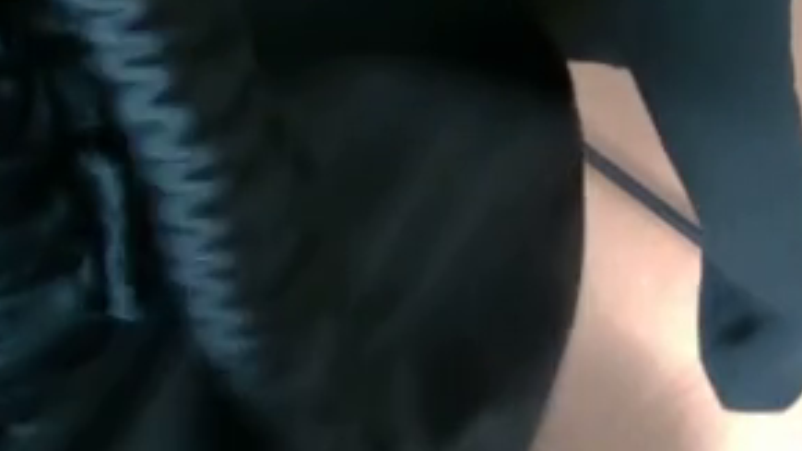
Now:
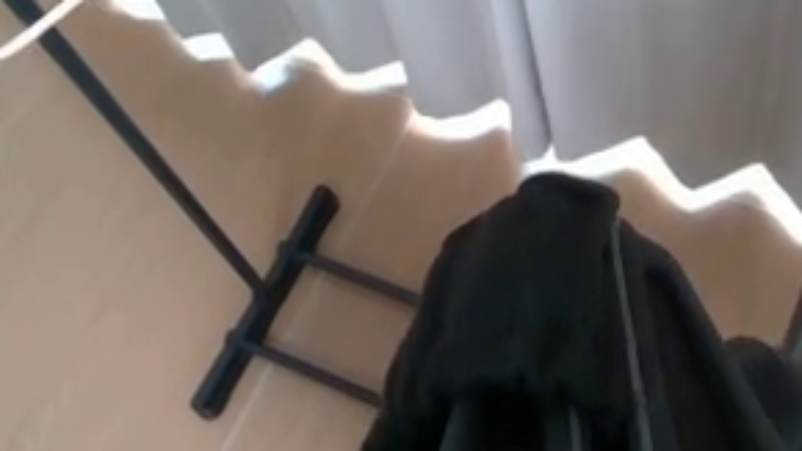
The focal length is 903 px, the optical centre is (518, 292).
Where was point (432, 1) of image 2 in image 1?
out of view
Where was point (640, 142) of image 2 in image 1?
out of view
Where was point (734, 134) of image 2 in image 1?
out of view
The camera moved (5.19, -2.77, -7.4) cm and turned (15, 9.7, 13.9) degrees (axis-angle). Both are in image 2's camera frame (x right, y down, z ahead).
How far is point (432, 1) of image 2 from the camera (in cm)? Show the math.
Same point in image 1: out of view, so can't triangulate
Estimated depth ≈ 122.2 cm
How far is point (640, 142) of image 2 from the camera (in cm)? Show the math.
Same point in image 1: out of view, so can't triangulate
Estimated depth ≈ 136.4 cm
